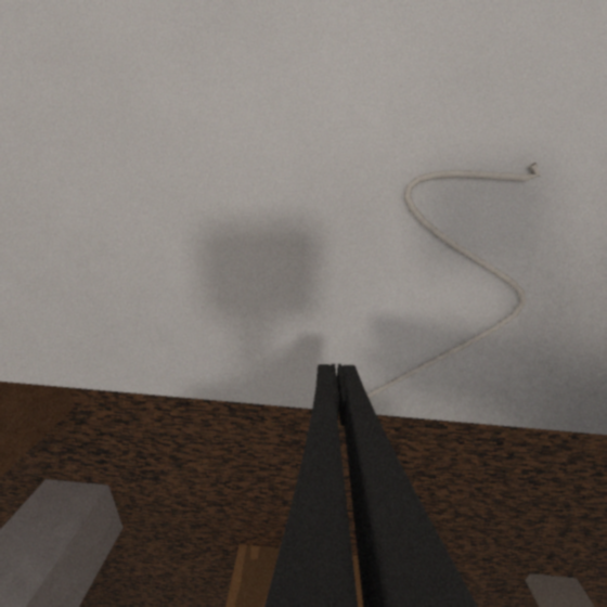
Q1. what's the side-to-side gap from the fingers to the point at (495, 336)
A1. 4.3 in right.

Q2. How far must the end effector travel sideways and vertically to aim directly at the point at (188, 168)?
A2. 3.0 in left; 3.0 in up.

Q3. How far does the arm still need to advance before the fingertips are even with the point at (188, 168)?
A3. Roughly 2.9 in.

